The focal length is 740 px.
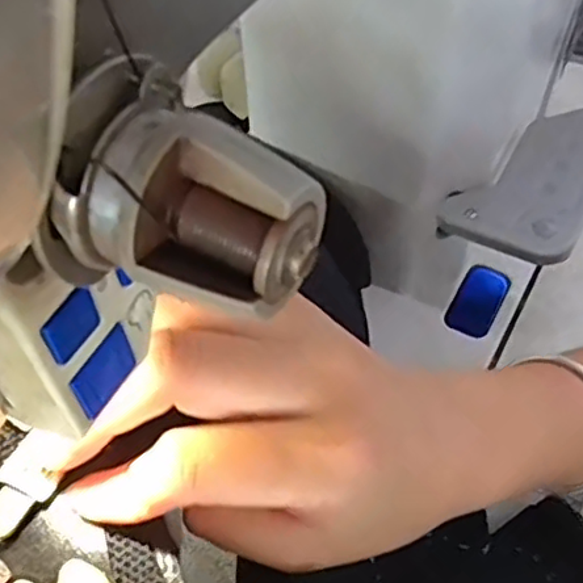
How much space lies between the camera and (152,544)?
0.641 ft

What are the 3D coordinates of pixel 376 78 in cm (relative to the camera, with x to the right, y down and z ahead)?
(4.0, -9.6, 35.2)

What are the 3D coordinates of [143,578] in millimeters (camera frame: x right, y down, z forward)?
(-39, 76, 191)

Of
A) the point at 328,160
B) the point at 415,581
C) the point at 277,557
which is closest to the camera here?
the point at 277,557

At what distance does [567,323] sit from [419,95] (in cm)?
18.4

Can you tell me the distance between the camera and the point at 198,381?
0.173 m

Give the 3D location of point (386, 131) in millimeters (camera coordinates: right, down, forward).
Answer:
(48, -76, 371)

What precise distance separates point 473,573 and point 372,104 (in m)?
0.226

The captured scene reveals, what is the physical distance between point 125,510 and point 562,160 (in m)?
0.305

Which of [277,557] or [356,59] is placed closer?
[277,557]

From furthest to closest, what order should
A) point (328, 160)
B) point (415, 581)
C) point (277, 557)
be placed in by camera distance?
1. point (328, 160)
2. point (415, 581)
3. point (277, 557)

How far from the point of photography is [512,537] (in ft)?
1.089

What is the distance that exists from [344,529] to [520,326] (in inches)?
11.25

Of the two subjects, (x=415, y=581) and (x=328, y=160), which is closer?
(x=415, y=581)

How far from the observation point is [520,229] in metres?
0.369

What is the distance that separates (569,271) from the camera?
46.5 cm

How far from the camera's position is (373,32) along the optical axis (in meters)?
0.335

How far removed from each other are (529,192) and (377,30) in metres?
0.117

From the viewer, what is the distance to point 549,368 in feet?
0.913

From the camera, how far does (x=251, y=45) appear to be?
0.379 m

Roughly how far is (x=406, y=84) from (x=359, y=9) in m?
0.038

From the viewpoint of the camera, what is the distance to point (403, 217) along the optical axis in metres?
0.409

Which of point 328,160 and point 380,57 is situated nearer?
point 380,57
